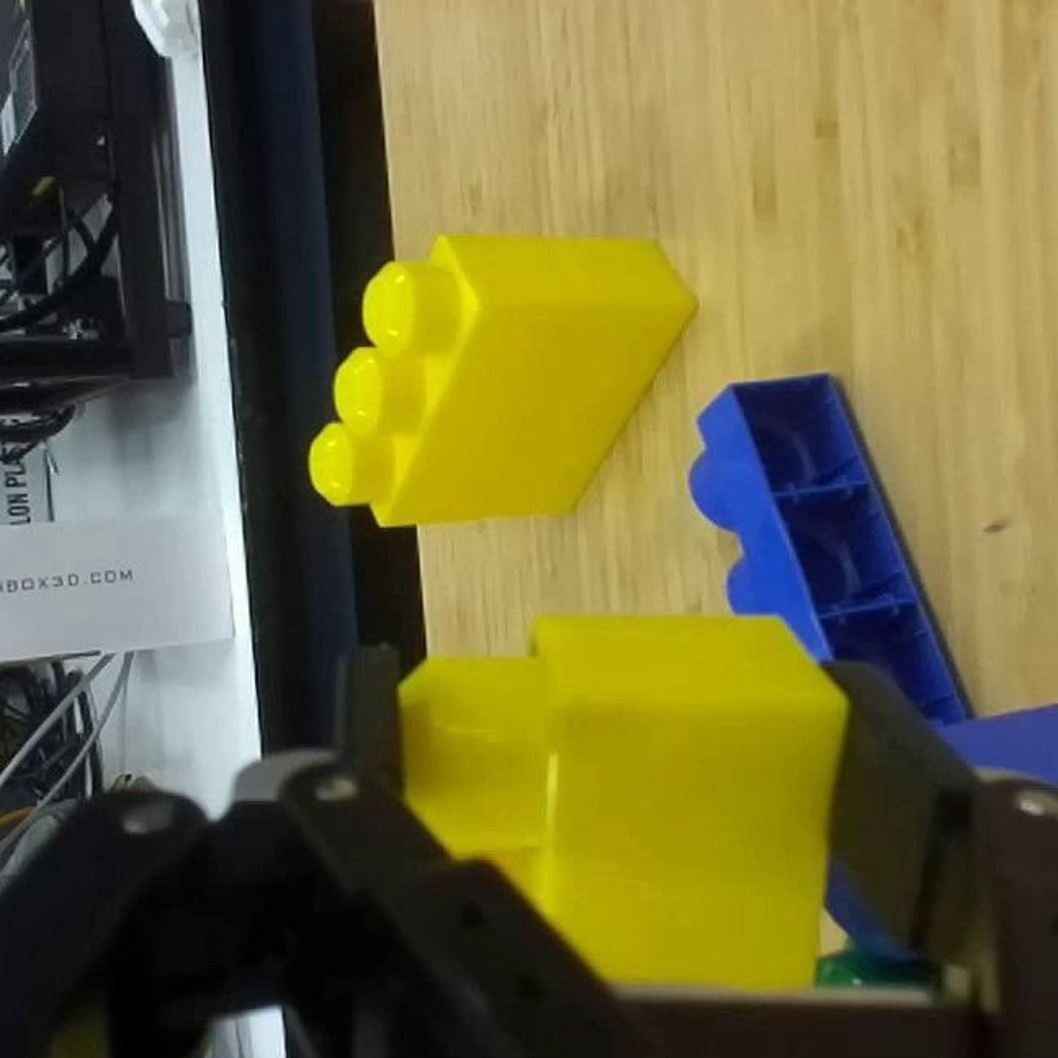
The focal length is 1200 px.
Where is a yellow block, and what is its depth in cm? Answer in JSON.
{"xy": [524, 324], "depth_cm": 35.2}
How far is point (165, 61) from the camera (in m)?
0.702
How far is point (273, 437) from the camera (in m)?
0.673
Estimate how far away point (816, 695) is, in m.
0.156
